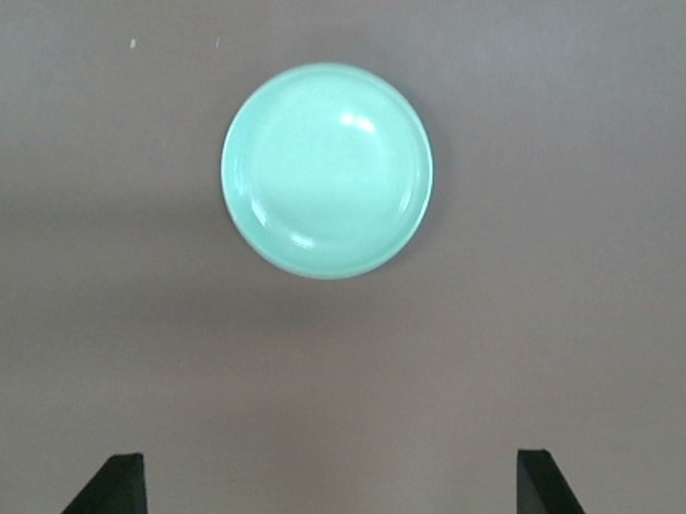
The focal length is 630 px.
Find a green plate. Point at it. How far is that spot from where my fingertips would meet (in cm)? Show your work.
Where the fingertips would meet: at (331, 462), depth ≈ 16.4 cm
Green plate: at (327, 166), depth ≈ 61.0 cm
Forward = object depth - fingertip depth = 61.0 - 16.4 = 44.6 cm
Right of the fingertips ≈ -3.3 cm
Down from the fingertips ≈ -12.4 cm
Total distance = sqrt(forward^2 + right^2 + down^2) = sqrt(44.6^2 + (-3.3)^2 + (-12.4)^2) = 46.4 cm
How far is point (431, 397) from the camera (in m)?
0.66
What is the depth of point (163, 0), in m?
0.59
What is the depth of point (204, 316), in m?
0.65
